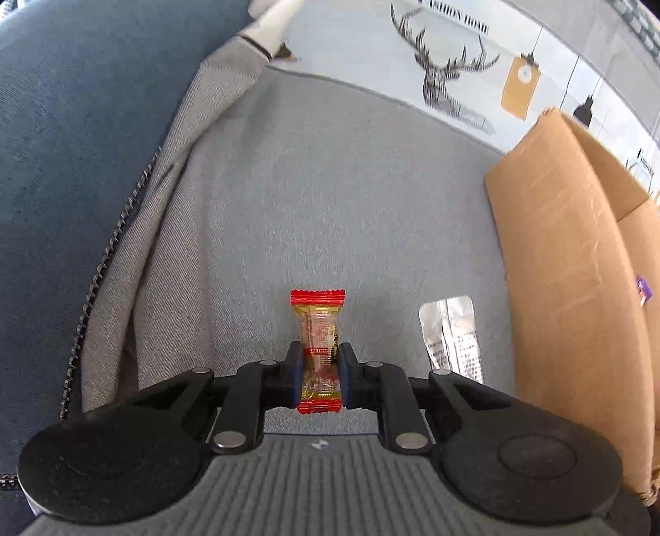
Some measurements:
[request] is the small red-ended candy further away than 20 cm from cam
Write 1 for yes and 0 for no.
[reply] 0
[request] Measure the surface at <442, 53> to the surface at <442, 84>, straight line.
[reply] 5.6 cm
